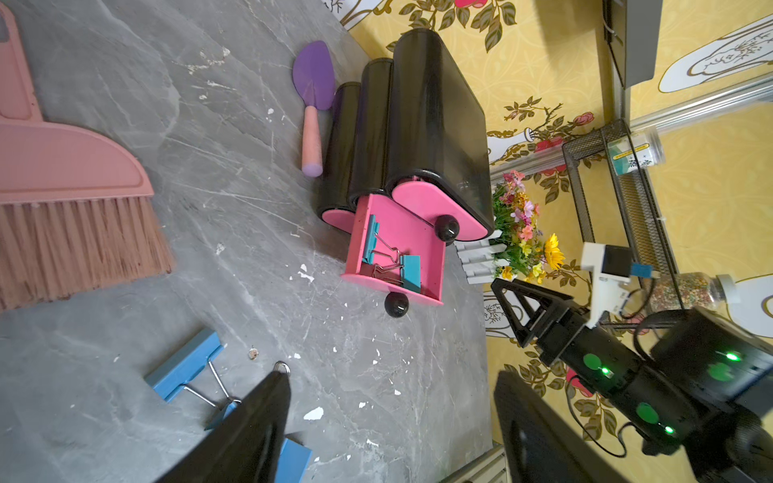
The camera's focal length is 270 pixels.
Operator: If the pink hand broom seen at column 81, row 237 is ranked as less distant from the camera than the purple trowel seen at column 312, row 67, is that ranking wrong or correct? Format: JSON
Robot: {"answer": "correct"}
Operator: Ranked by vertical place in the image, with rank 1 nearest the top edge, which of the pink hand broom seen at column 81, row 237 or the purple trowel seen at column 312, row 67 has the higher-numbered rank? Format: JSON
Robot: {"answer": "the pink hand broom"}
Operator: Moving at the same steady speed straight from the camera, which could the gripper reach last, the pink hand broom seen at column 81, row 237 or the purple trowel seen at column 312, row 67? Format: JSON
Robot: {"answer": "the purple trowel"}
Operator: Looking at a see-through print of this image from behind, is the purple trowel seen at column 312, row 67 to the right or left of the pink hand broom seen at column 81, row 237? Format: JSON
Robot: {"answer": "left"}
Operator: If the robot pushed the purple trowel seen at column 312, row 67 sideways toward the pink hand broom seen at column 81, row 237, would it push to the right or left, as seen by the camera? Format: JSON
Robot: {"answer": "left"}
